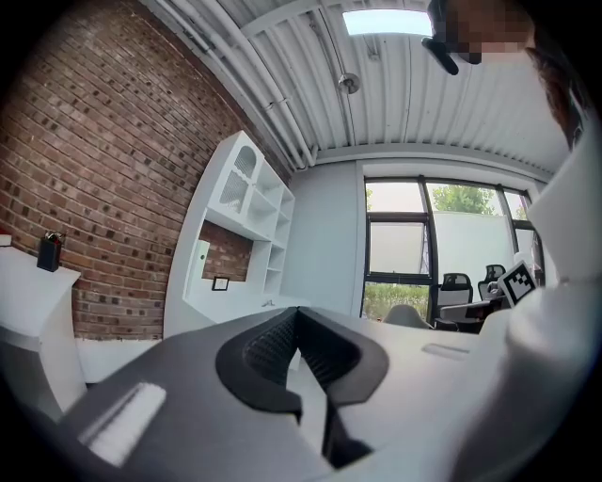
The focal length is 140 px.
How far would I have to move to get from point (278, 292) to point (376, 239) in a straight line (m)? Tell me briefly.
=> Roughly 1.53 m.
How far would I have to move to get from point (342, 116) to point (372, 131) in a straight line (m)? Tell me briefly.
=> Roughly 0.49 m.
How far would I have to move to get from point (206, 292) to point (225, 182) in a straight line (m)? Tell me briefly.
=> Roughly 0.80 m.
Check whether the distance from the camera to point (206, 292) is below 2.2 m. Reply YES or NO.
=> YES
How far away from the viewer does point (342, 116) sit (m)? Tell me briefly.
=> I'd estimate 1.51 m.
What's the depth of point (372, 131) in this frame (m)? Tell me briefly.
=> Somewhere near 1.63 m.
